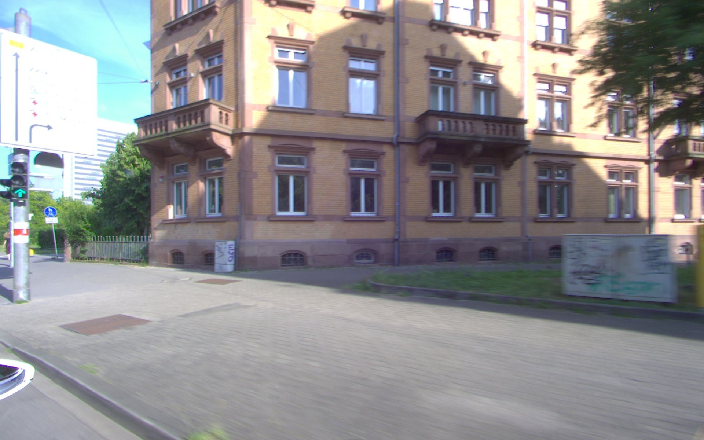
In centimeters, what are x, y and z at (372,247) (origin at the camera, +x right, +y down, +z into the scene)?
(76, 76, 1351)

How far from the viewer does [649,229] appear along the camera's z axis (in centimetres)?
1742

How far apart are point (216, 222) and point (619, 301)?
1183 cm

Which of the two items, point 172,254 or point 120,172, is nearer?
point 172,254

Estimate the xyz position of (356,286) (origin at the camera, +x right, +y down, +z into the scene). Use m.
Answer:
(0.09, 1.32, 8.33)

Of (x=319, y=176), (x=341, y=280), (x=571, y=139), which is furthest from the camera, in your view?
(x=571, y=139)

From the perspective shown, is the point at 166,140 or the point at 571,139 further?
the point at 571,139

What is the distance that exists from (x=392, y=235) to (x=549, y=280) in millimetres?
6369

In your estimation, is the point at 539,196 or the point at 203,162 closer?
the point at 203,162

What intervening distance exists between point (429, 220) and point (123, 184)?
34597 mm

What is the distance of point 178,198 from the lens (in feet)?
48.7

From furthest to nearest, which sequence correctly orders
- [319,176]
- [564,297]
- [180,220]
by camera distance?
1. [180,220]
2. [319,176]
3. [564,297]

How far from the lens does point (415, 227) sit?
13910 millimetres

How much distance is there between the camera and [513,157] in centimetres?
1453

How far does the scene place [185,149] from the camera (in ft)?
43.4

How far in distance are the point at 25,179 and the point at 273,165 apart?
88.2m

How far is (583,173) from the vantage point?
646 inches

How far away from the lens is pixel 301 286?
28.9 ft

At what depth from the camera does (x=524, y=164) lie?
15.3 metres

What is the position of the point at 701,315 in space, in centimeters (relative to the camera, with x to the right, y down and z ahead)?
(486, 119, 502)

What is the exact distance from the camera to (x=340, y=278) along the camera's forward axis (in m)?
10.1

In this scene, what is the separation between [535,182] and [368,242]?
810cm

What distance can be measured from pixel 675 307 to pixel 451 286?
348cm
